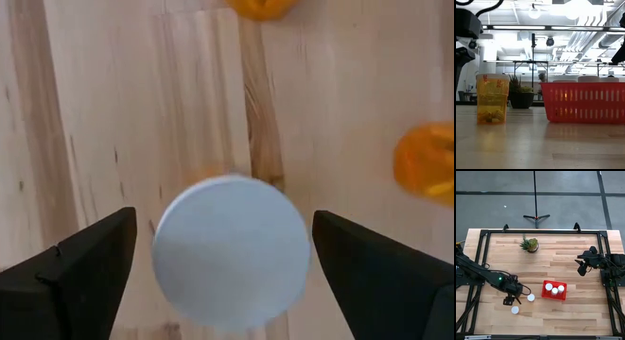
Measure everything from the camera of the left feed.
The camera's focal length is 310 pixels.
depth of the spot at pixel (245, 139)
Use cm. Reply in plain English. The range from the camera to the spot at pixel (245, 139) is 14.8 centimetres.
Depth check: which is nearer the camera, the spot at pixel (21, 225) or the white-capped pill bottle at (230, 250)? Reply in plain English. Of the spot at pixel (21, 225) and the white-capped pill bottle at (230, 250), the lower depth value goes to the white-capped pill bottle at (230, 250).
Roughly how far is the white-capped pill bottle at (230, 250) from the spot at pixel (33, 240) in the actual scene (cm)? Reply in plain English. The segment joining the white-capped pill bottle at (230, 250) and the spot at pixel (33, 240) has a length of 11.3 centimetres.
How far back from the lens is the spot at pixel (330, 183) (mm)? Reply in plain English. From the viewpoint of this photo, the spot at pixel (330, 183) is 153 millimetres away.
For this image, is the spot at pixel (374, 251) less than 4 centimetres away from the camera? No
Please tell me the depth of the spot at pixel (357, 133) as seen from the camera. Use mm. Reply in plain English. The spot at pixel (357, 133) appears at a camera distance of 152 millimetres.
